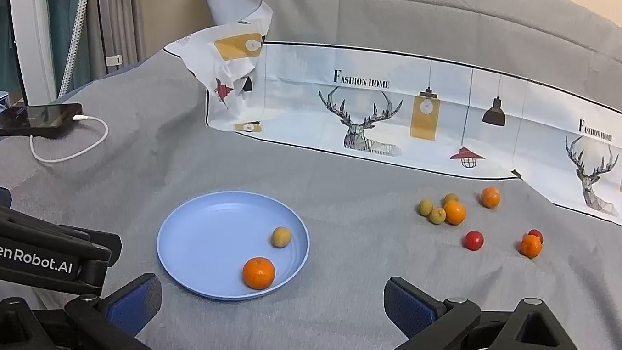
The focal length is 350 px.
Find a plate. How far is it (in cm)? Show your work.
Pixel: (206, 242)
Endpoints: (157, 245), (309, 245)
Size in pixels = 309 - 157 = 152 px
True size ≈ 19.3 cm
Depth = focal length · true size / size in pixels = 350 · 19.3 / 152 = 44.4 cm
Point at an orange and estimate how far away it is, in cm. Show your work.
Pixel: (259, 273)
Endpoints: (242, 273), (275, 273)
Size in pixels = 275 - 242 = 33 px
True size ≈ 3.8 cm
Depth = focal length · true size / size in pixels = 350 · 3.8 / 33 = 40.3 cm
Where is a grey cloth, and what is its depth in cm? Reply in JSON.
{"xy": [160, 157], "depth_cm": 53.8}
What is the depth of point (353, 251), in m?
0.451
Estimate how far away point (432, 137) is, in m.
0.701
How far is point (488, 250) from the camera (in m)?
0.443
